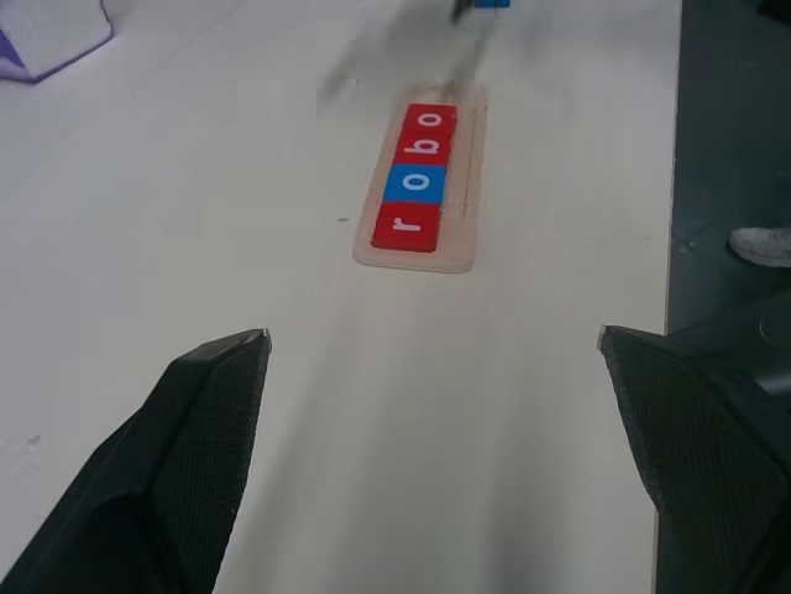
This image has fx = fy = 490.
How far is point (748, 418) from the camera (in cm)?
6.3
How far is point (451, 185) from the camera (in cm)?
27.2
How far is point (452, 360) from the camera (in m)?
0.208
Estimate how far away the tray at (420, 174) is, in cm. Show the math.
Actual size ≈ 6.1 cm
Endpoints: (375, 171), (480, 179)
Size in the image = sqrt((480 - 375)^2 + (179 - 171)^2) = 105 px
Depth = focal length * actual size / size in the image = 490 * 6.1 / 105 = 28.5 cm
